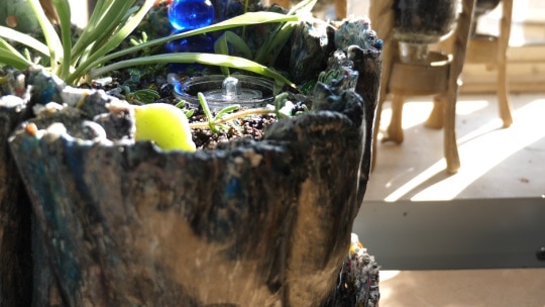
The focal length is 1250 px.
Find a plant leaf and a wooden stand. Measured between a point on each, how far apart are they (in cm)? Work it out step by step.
Plant leaf: at (197, 59), depth ≈ 88.8 cm
Wooden stand: at (436, 64), depth ≈ 147.0 cm
Offset in the image plane ≈ 28.4 cm
Depth offset = 147.0 − 88.8 = 58.2 cm
Distance = √(offset in the image plane² + depth offset²) = √(28.4² + 58.2²) = 64.8 cm
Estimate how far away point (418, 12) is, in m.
1.393
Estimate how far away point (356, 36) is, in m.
0.920
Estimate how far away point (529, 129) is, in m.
1.633
